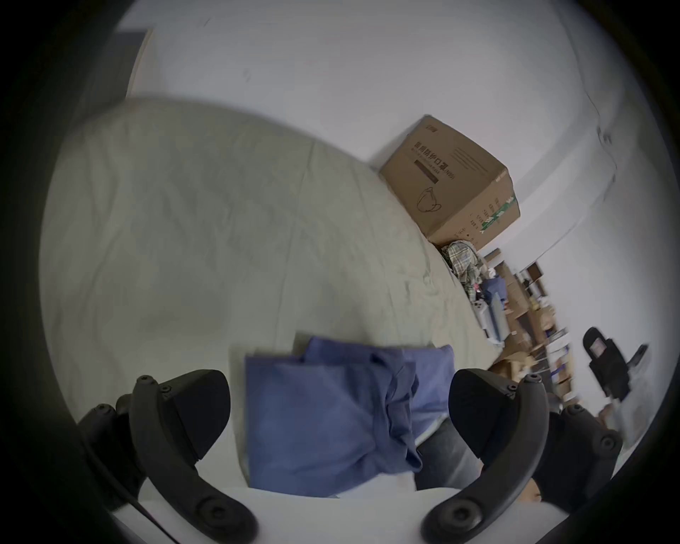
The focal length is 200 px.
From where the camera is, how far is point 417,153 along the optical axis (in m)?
0.936

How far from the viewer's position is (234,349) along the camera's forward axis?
0.187m

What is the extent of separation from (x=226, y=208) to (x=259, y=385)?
0.270m

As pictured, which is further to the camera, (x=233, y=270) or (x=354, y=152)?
(x=354, y=152)

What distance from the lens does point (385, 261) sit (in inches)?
19.21

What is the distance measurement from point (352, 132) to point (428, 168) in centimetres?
45.1

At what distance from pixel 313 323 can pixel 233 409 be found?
5.97 inches

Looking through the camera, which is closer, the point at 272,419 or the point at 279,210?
the point at 272,419

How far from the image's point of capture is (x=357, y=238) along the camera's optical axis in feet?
1.539

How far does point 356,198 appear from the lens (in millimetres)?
618

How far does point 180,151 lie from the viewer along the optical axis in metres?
0.288

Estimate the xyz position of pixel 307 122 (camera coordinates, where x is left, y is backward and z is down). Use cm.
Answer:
(16.2, -81.3, -75.4)

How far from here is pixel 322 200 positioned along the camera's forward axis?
48.0 centimetres

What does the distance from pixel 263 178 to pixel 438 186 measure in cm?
79.5

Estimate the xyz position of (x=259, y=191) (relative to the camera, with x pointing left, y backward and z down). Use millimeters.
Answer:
(161, -361, -164)

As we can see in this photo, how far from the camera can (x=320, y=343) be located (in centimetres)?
24.0

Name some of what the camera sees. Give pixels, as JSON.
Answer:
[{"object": "shirt", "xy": [313, 422]}]

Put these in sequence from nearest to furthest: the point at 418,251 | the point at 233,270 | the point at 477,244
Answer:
the point at 233,270 < the point at 418,251 < the point at 477,244
